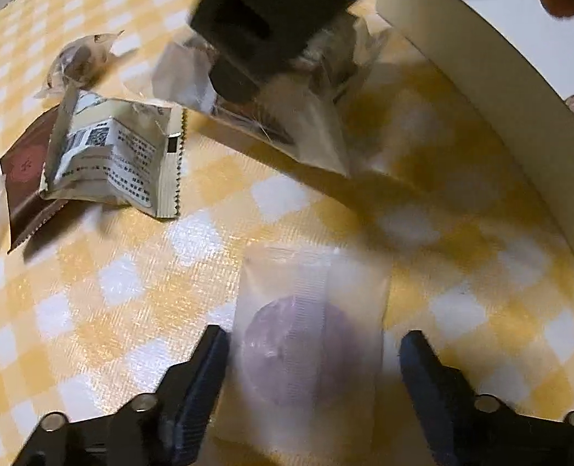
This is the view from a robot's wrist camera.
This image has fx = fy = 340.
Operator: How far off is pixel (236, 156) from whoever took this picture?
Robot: It's about 7.0in away.
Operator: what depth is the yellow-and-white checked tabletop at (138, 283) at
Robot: The yellow-and-white checked tabletop at (138, 283) sits about 6.4in away.
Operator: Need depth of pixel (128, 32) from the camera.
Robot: 9.0in, roughly.
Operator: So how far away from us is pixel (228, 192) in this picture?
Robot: The camera is 6.8in from pixel (228, 192).
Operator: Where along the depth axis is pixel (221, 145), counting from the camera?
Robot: 7.1in, roughly.
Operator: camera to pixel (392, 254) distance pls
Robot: That's 6.3in.
